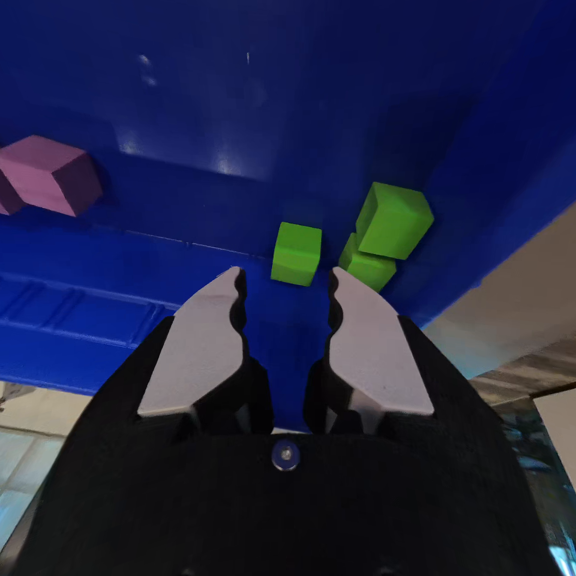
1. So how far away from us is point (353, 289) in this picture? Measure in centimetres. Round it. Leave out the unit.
11
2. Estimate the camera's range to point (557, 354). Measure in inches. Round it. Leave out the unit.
60
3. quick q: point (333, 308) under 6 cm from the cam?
no
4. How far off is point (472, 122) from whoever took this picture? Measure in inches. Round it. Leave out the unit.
4
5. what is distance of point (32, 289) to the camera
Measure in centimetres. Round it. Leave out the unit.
14
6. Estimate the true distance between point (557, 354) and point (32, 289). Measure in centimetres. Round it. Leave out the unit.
234
